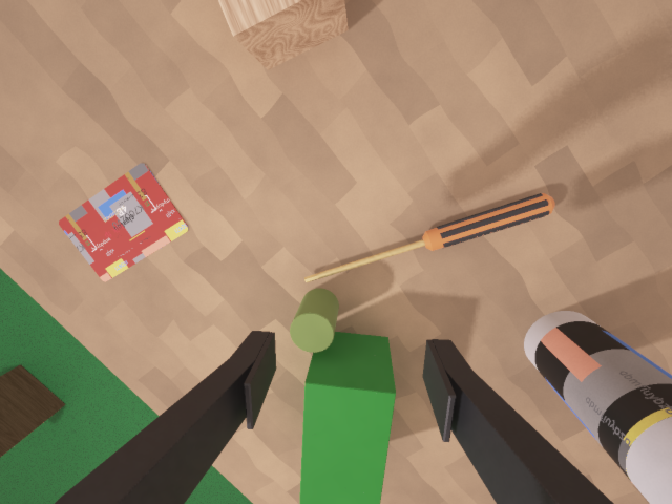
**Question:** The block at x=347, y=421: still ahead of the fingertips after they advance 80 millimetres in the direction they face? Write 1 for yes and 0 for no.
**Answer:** 0

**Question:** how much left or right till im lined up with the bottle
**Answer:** Right by 126 millimetres.

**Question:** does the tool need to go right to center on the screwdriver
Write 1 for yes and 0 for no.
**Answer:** 1

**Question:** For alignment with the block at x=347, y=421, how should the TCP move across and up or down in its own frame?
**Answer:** Left by 1 millimetre and down by 69 millimetres.

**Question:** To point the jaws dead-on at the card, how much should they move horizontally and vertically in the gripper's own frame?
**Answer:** Left by 164 millimetres and up by 35 millimetres.

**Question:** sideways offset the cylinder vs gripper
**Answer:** Left by 21 millimetres.

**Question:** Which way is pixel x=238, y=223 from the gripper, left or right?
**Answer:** Left.

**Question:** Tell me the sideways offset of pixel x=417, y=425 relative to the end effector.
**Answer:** Right by 54 millimetres.

